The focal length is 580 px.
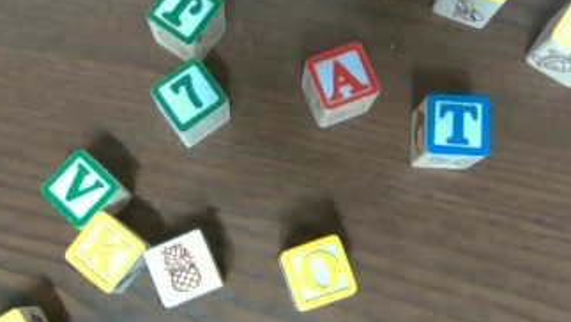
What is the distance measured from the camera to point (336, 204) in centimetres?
31.3

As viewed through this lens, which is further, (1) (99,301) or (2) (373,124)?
(2) (373,124)

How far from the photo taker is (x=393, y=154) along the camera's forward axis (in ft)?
1.054

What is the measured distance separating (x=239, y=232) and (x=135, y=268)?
0.195 feet

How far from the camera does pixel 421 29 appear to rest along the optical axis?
13.32 inches

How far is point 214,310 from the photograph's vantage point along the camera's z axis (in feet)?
0.973

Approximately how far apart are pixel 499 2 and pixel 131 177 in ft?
0.685

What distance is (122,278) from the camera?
27.1 cm

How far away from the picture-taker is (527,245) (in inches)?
12.36

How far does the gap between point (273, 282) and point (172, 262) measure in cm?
5.9

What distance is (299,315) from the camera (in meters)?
0.299

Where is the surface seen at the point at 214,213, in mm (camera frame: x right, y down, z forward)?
(-39, 28, 309)

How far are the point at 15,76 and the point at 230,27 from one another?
12.7cm

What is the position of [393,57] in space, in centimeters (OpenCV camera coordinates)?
(5.8, -5.6, 33.4)

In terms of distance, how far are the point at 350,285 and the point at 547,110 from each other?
0.149 meters

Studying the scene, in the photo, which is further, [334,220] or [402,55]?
[402,55]

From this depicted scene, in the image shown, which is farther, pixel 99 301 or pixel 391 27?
pixel 391 27

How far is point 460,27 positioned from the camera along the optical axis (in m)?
0.340

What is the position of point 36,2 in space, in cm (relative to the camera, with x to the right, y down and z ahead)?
(-14.6, -9.3, 33.2)

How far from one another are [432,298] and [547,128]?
0.110m

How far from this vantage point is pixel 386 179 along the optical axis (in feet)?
1.043
